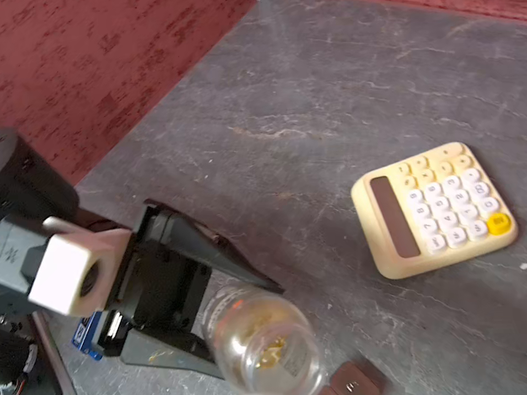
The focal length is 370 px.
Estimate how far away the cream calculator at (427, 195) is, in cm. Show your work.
Actual size ≈ 12.2 cm
Opposite edges: (414, 156), (452, 263)
Apparent size = √((452 − 414)² + (263 − 156)²) = 114 px
Distance from the camera = focal length × actual size / apparent size = 370 × 12.2 / 114 = 39.6 cm
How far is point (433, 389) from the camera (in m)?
0.32
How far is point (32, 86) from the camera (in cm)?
64.5
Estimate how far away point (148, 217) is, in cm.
25.0
